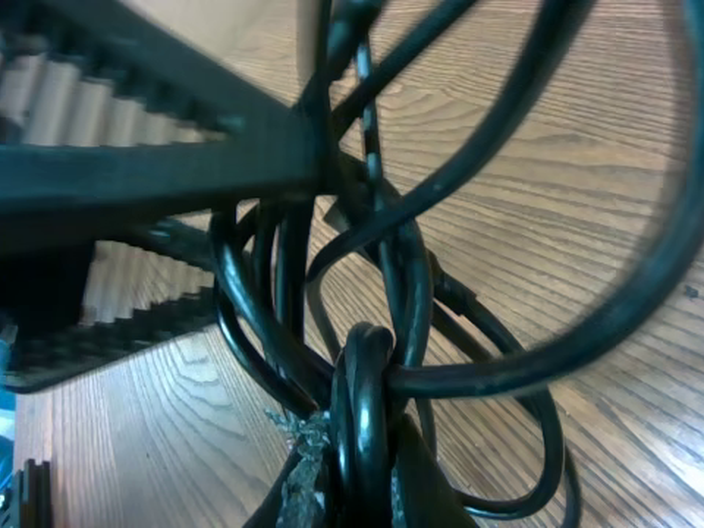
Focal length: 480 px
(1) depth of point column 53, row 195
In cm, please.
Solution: 6.6 centimetres
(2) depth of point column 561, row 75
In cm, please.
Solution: 30.9 centimetres
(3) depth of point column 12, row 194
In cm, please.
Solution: 6.4 centimetres
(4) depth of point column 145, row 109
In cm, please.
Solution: 8.7 centimetres
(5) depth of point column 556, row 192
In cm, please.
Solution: 26.8 centimetres
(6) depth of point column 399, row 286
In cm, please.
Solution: 11.1 centimetres
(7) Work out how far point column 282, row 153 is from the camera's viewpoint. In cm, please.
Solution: 8.7 centimetres
